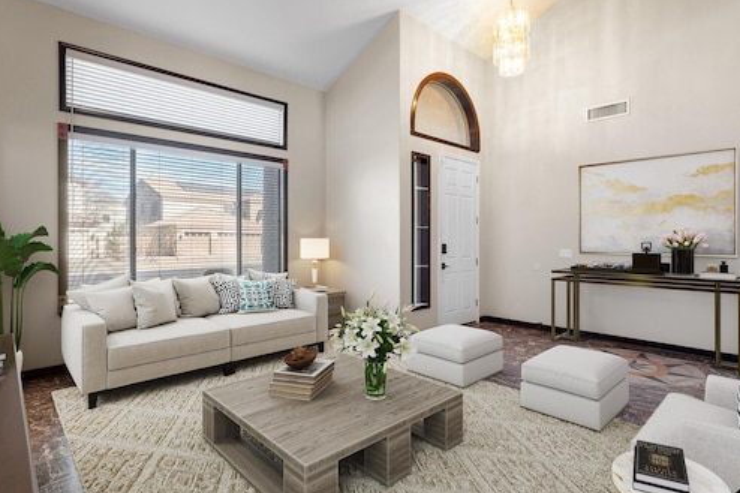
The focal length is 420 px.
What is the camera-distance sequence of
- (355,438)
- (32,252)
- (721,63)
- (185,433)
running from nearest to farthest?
(355,438)
(185,433)
(32,252)
(721,63)

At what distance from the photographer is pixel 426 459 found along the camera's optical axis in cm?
235

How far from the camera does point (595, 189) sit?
16.5 ft

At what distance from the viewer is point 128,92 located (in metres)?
4.20

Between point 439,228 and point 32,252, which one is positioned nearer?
point 32,252

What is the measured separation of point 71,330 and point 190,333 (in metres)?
0.86

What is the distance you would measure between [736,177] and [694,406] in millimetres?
3269

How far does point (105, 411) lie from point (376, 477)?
2115 mm

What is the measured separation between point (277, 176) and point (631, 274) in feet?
14.0

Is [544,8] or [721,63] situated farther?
[544,8]

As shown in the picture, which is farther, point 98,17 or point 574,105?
point 574,105

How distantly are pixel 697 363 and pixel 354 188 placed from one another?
4.18 meters

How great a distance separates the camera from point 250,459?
2.30 m

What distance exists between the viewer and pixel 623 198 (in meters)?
4.82

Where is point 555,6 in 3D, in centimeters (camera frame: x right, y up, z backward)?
(242, 313, -538)

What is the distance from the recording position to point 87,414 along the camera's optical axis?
2.96 metres

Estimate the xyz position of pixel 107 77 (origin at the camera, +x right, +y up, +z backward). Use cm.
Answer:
(-259, 167, -409)

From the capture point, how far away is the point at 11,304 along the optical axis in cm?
355

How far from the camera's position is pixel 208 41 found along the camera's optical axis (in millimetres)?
4519

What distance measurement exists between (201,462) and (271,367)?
163 cm

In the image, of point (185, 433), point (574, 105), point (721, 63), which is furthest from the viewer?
point (574, 105)

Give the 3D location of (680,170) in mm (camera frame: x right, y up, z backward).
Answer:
(3342, 824, -4439)

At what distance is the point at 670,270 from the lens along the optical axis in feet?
14.3
